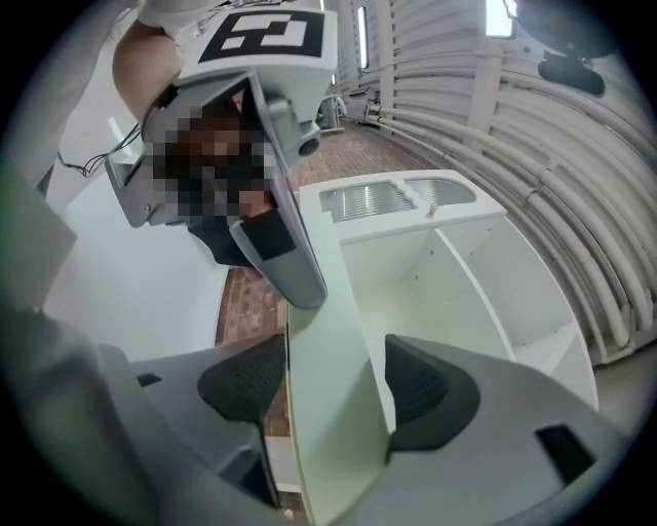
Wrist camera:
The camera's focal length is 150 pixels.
Along the camera's viewing axis, point (313, 263) is 4.1 inches out.
Measured from the camera, point (379, 287) is 20.5 inches away.
Comparing point (295, 187) and point (259, 200), the smaller distance from the camera belongs to point (259, 200).
Relative to the camera, point (389, 392) sits at a depth of 13.0 inches.
Looking through the camera, point (400, 136) is about 66.3 inches away.
The camera sees point (390, 246) at a depth of 14.2 inches.
